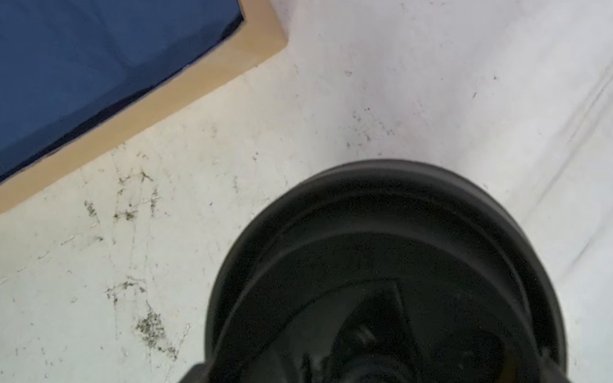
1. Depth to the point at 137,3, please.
around 17.1cm
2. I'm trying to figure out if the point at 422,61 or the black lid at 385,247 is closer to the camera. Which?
the black lid at 385,247
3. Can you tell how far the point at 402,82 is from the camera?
around 19.6cm
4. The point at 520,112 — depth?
around 18.7cm
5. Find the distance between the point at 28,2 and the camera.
around 18.4cm
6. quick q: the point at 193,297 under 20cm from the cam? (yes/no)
no
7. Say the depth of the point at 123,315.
around 24.9cm
